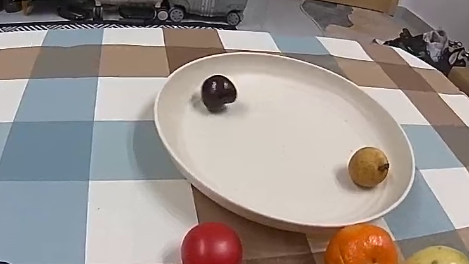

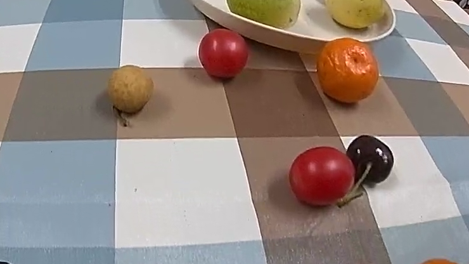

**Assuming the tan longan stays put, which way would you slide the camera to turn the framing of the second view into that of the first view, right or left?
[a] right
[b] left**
b

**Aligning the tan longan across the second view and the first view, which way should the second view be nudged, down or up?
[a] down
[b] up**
a

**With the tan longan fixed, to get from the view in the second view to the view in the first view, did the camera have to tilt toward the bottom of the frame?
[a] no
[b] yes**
a

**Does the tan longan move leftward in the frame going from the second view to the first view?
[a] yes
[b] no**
b

